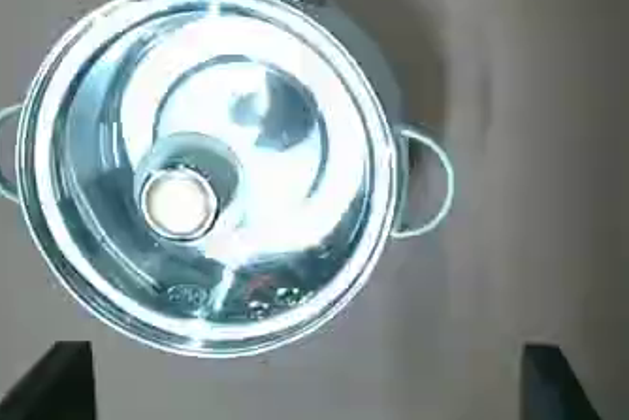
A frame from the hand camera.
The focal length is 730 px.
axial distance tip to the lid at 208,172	25.9 cm.
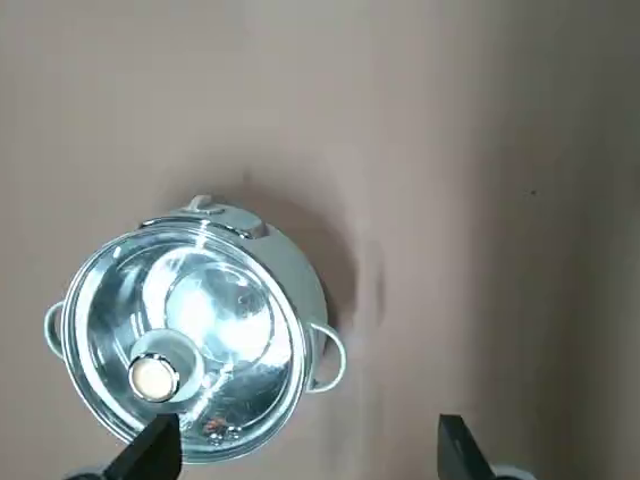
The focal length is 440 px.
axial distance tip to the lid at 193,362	22.7 cm.
